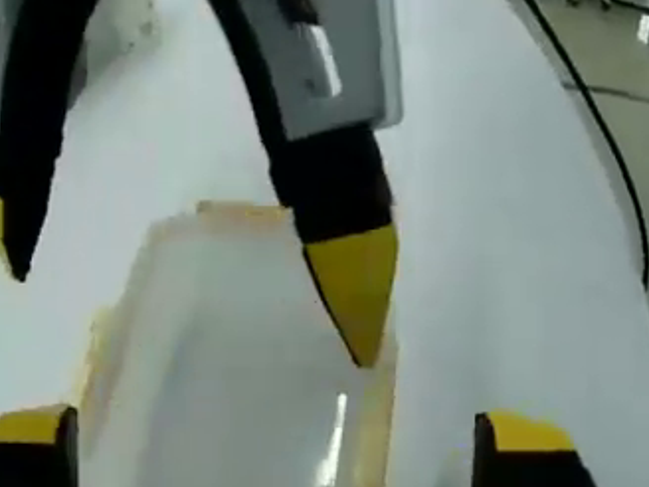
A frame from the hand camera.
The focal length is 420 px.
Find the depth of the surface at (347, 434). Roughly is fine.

19 centimetres

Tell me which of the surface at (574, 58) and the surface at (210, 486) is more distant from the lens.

The surface at (574, 58)

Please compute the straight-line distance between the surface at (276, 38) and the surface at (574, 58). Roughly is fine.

237 centimetres

